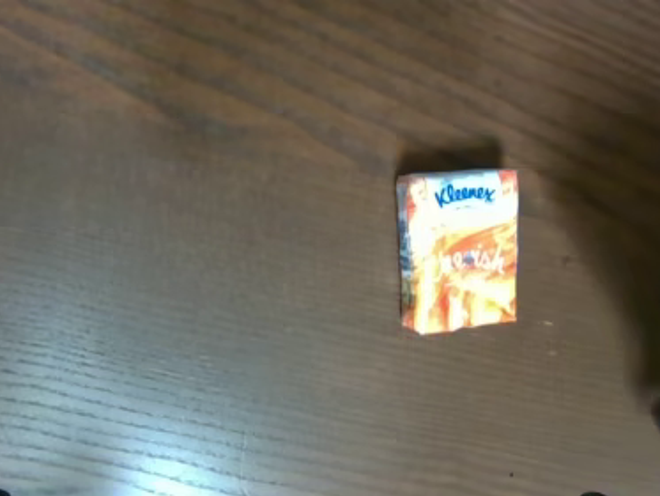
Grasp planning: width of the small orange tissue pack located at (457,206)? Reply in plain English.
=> About 57 mm, judging by the image.
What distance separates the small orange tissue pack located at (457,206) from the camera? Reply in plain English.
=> 261 mm, roughly.
